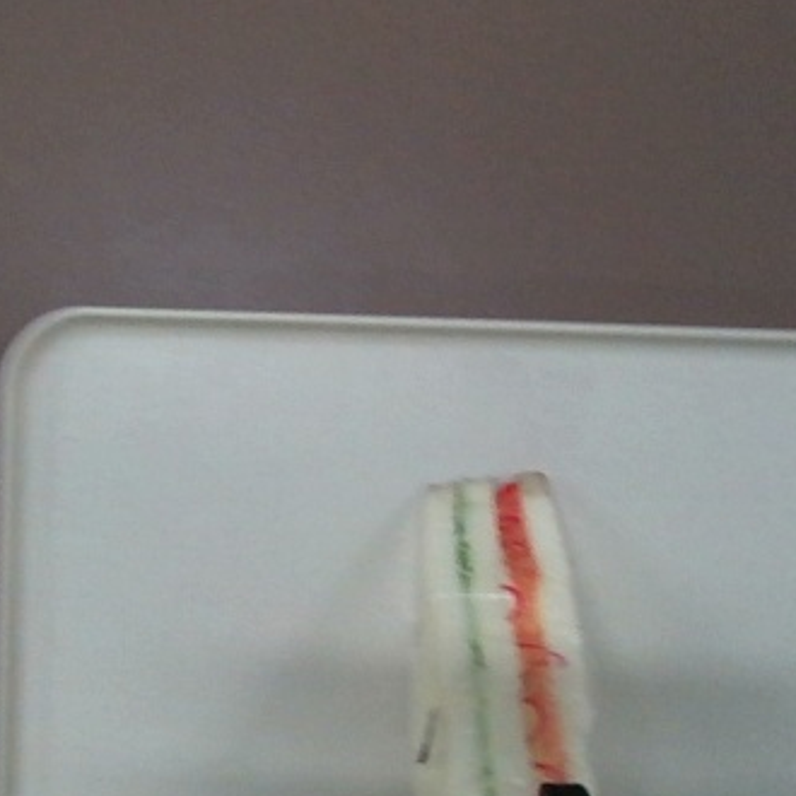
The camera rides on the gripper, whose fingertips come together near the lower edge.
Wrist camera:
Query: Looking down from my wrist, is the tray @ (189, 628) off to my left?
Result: yes
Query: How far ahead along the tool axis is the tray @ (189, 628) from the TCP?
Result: around 0.211m
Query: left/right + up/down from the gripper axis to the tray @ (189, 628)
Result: 0.047m left; 0.037m down
